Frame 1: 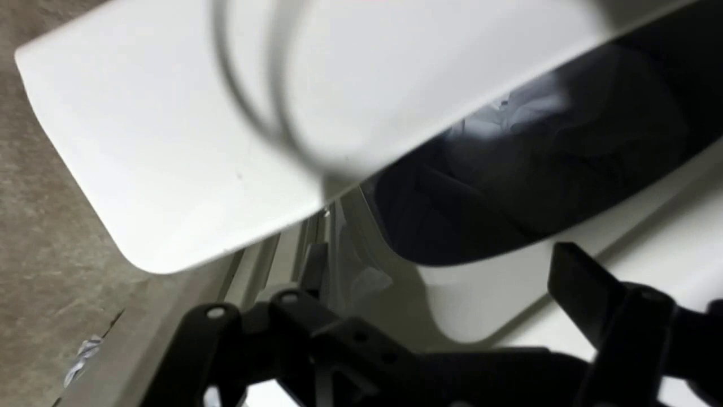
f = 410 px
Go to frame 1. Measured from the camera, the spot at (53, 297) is 127 centimetres away.
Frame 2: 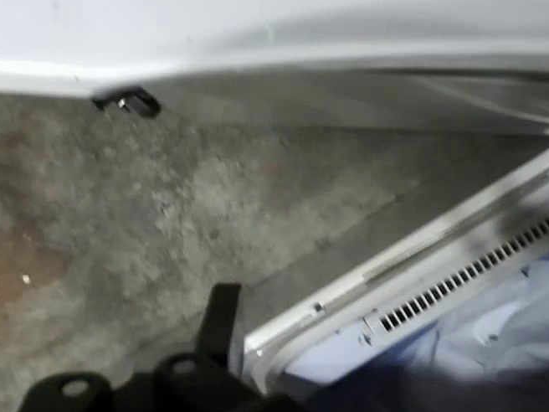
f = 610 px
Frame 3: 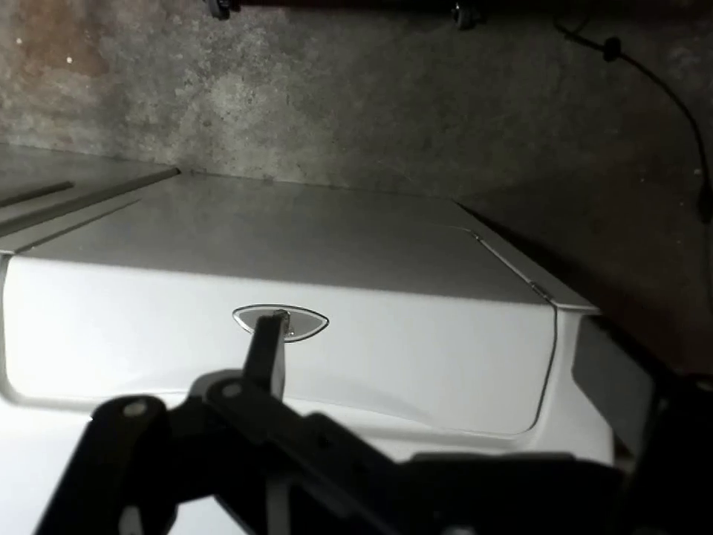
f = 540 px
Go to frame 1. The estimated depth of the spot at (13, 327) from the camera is 129 centimetres.
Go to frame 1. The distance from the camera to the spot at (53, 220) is 117 centimetres.
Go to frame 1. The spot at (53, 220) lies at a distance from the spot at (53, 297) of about 27 centimetres.
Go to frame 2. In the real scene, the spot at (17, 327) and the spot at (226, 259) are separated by 42 centimetres, point to point.
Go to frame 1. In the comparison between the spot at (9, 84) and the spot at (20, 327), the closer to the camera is the spot at (9, 84).
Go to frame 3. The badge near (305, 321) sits 54 centimetres from the camera.
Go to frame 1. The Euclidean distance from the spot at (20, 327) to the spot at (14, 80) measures 77 centimetres.
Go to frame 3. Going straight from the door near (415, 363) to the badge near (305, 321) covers 12 centimetres.
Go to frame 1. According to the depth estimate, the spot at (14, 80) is 102 centimetres from the camera.
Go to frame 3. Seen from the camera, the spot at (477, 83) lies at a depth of 131 centimetres.
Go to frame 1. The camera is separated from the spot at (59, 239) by 119 centimetres.
